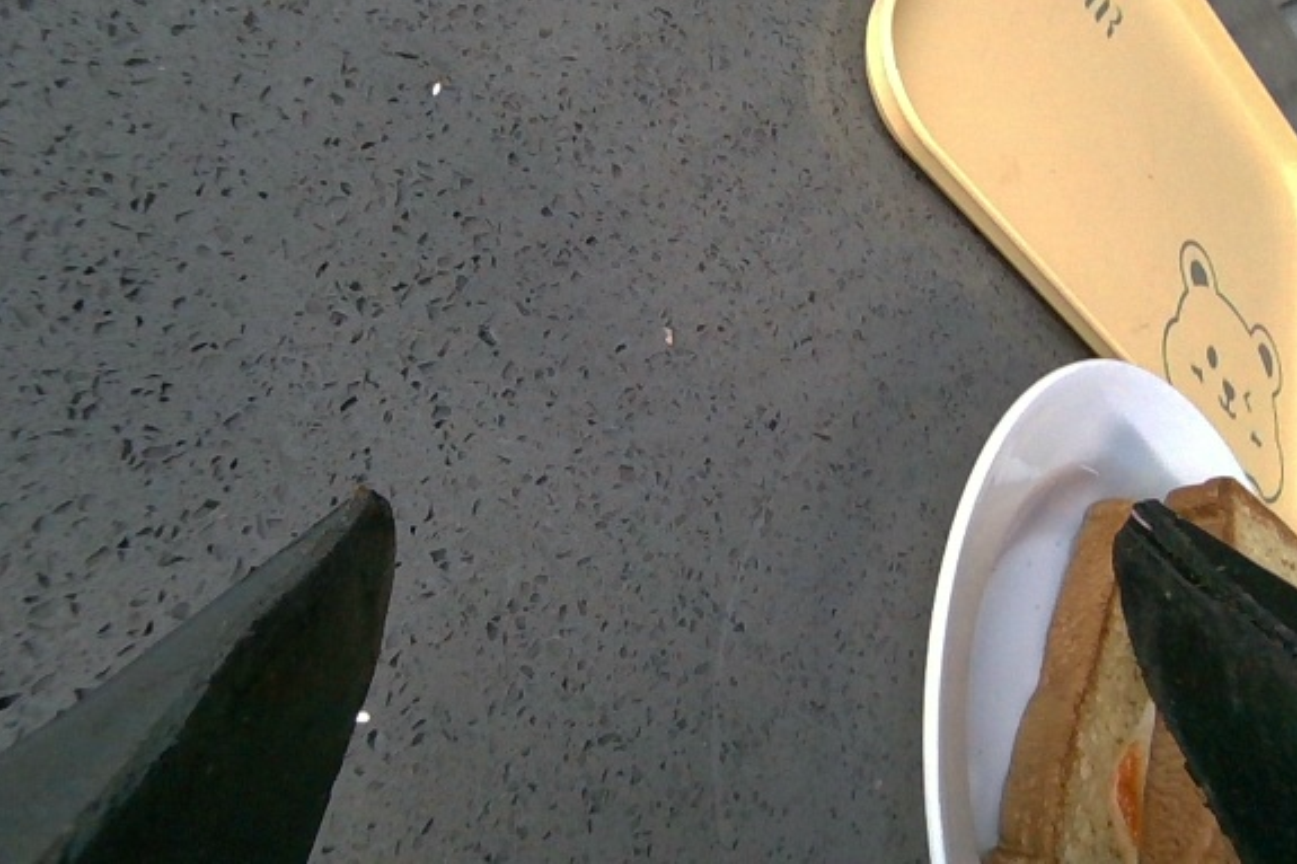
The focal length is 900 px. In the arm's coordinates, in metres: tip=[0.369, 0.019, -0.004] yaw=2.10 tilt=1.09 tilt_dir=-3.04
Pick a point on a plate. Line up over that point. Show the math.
Plate: pixel (1007, 596)
Going straight down, the gripper lands at: (428, 591)
Offset right in the image ≈ 0.164 m
Offset up in the image ≈ 0.013 m
Image right, in the arm's axes = (cos(yaw), sin(yaw)) = (cos(2.10), sin(2.10)) = (-0.505, 0.863)
Image up, in the arm's axes = (-sin(yaw), cos(yaw)) = (-0.863, -0.505)
Move = offset right * image right + offset up * image up = 0.164 * (-0.505, 0.863) + 0.013 * (-0.863, -0.505) = (-0.094, 0.135) m
Target = tip + move = (0.369, 0.019) + (-0.094, 0.135) = (0.275, 0.154) m
Distance to move = sqrt((-0.094)^2 + 0.135^2) = 0.165 m
Lined up before the move (within 0.02 m)? 0.165 >= 0.02, so no
